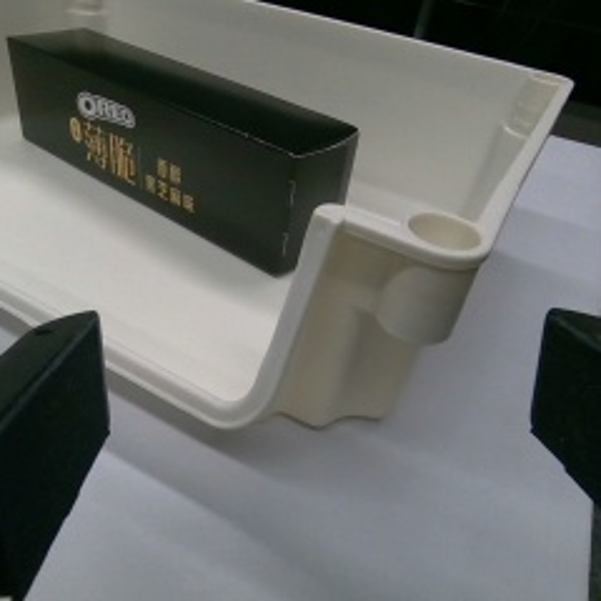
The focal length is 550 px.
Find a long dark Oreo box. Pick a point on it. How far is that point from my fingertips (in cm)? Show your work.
Where the fingertips would meet: at (314, 342), depth ~ 11.2 cm
Long dark Oreo box: at (231, 159), depth ~ 21.8 cm
Forward = object depth - fingertip depth = 21.8 - 11.2 = 10.6 cm
Right of the fingertips ~ -2.5 cm
Down from the fingertips ~ -6.6 cm
Total distance = sqrt(forward**2 + right**2 + down**2) = sqrt(10.6**2 + (-2.5)**2 + (-6.6)**2) = 12.7 cm
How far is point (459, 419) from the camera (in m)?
0.186
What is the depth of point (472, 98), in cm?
26.5
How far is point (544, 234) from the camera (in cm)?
30.0
